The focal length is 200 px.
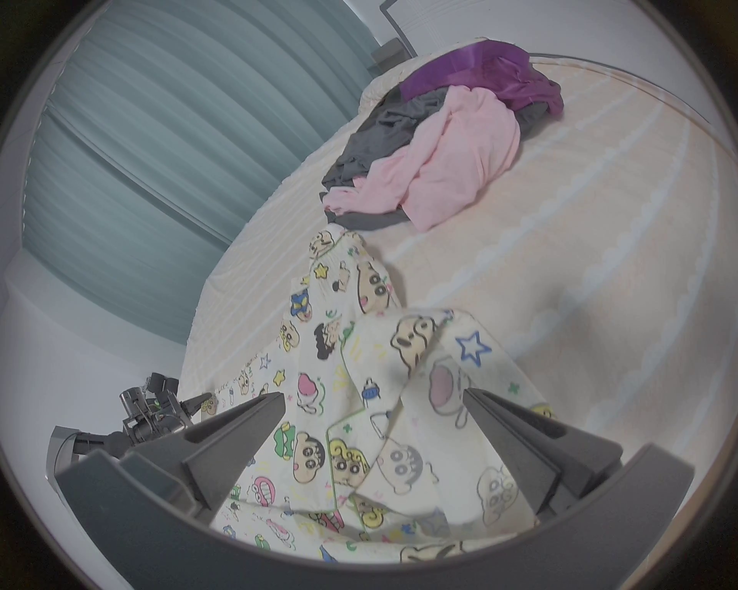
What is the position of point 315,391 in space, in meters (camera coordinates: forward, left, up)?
(0.203, 0.058, -0.107)

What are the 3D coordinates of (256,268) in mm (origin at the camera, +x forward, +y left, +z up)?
(525, 319, 77)

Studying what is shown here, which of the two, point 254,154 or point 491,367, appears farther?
point 254,154

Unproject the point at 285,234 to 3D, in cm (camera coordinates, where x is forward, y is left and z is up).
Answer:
(49.8, 22.2, 16.1)

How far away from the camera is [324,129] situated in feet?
3.398

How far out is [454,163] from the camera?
6.84 inches

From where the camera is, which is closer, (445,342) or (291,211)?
(445,342)

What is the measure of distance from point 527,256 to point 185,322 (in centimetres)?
247.3

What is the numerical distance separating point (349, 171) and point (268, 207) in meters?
0.717

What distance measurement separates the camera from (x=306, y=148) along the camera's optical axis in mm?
1085

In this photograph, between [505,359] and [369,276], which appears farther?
[369,276]

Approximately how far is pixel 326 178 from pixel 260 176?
1.080 m

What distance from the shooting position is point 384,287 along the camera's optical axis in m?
0.184

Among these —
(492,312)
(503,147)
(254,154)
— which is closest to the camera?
(492,312)

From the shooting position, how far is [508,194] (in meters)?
0.175

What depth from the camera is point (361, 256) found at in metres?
0.202

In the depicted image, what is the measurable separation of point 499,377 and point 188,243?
73.28 inches

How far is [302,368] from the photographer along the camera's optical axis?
22.5 cm

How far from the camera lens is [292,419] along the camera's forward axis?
0.213 metres

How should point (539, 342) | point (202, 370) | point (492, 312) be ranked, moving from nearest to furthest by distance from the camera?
point (539, 342), point (492, 312), point (202, 370)

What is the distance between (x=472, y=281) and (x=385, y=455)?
0.169m

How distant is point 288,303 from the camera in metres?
0.328

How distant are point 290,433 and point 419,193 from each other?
0.324 metres
